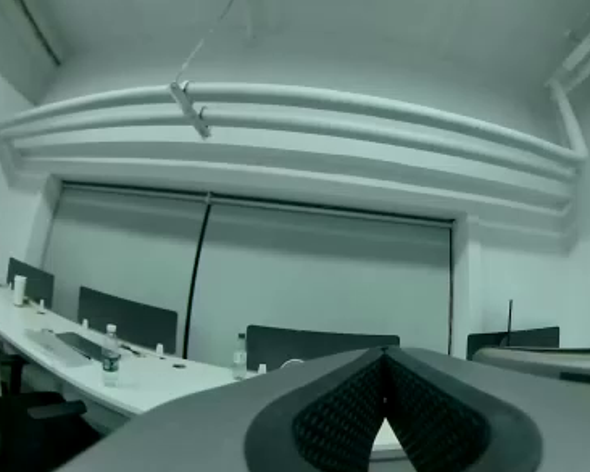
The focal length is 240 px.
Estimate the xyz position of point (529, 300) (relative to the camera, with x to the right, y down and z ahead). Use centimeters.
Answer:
(155.5, 48.1, 112.5)

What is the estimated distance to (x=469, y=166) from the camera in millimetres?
1277

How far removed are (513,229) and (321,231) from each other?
1.40 meters

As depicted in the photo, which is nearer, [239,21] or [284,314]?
[284,314]

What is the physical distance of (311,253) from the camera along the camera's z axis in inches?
64.14

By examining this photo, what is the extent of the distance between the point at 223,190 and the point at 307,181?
1.991 ft

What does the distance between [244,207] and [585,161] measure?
2.31 metres

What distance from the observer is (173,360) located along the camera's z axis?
1272mm

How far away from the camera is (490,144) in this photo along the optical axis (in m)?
1.13

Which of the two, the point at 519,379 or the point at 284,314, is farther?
the point at 284,314

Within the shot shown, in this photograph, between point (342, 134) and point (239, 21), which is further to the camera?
point (239, 21)

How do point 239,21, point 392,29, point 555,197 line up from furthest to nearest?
point 239,21
point 392,29
point 555,197

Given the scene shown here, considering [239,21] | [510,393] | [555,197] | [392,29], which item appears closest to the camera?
[510,393]

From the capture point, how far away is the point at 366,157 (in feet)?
4.59

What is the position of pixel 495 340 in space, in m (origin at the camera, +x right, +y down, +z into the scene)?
(1.126, 0.654, 1.038)

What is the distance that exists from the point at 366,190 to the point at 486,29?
5.694 ft

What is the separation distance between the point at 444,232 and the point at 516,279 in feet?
2.06

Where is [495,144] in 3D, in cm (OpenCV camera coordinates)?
(123.0, -60.6, 112.6)

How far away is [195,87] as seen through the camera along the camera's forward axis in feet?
3.72

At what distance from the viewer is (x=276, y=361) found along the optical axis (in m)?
1.24

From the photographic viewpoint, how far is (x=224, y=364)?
1542mm

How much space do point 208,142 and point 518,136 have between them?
72.00 inches

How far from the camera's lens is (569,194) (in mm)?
1092
